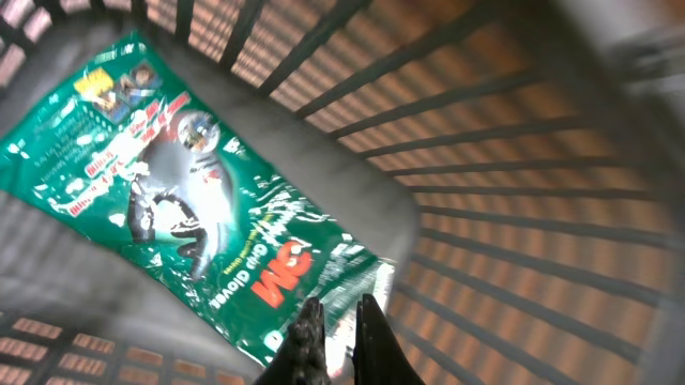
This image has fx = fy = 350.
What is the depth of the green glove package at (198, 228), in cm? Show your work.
Actual size ≈ 31.7 cm
Edges: (50, 94), (342, 358)
Size in pixels = √((342 - 50)² + (358 - 94)²) = 394 px
Distance from the camera = focal length · actual size / size in pixels = 350 · 31.7 / 394 = 28.2 cm
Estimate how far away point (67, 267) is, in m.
0.257
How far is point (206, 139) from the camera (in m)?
0.281
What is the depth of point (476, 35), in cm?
13.5
